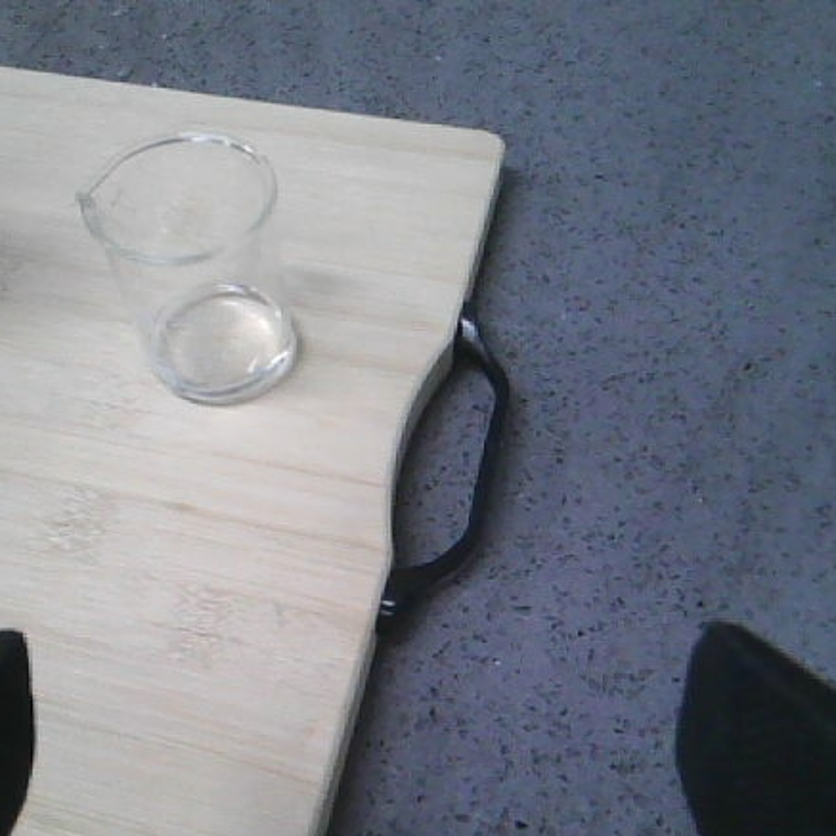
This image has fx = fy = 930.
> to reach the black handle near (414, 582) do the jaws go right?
Yep
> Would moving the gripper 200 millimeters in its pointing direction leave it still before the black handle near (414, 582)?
Nope
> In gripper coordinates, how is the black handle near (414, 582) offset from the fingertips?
12 millimeters right / 48 millimeters down / 113 millimeters forward
